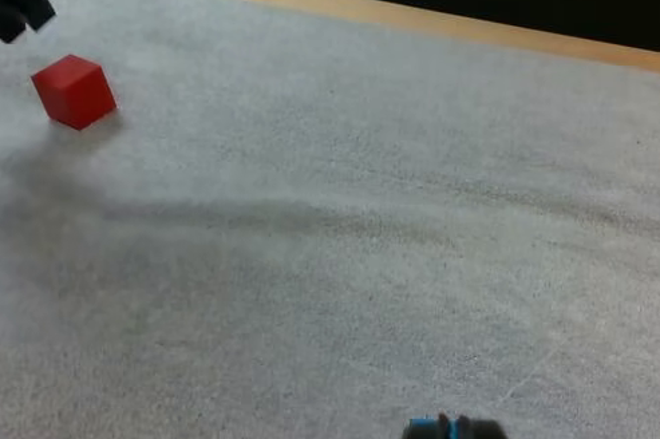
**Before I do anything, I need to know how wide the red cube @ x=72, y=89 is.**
5.1 cm

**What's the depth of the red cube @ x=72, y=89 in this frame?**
61.8 cm

